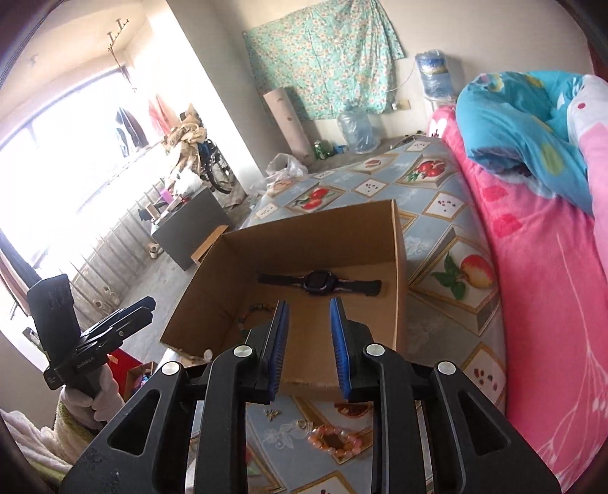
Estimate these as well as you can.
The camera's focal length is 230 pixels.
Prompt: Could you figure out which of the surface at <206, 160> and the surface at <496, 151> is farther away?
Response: surface at <206, 160>

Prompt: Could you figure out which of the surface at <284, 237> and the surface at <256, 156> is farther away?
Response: surface at <256, 156>

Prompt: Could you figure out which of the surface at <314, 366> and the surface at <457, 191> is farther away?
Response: surface at <457, 191>

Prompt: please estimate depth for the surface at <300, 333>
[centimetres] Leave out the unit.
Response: 32.8

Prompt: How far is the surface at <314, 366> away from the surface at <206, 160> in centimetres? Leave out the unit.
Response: 217.7

